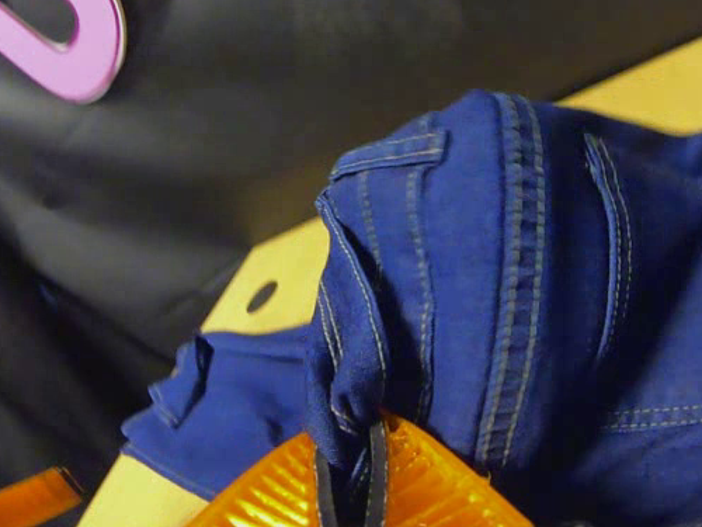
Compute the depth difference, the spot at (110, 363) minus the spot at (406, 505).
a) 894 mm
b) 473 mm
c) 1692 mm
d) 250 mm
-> a) 894 mm
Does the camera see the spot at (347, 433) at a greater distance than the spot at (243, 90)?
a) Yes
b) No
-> b) No
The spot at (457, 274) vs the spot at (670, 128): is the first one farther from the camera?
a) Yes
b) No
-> b) No
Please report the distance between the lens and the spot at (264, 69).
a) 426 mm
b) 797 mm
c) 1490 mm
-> a) 426 mm
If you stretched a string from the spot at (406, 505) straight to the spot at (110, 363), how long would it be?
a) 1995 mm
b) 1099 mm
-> b) 1099 mm
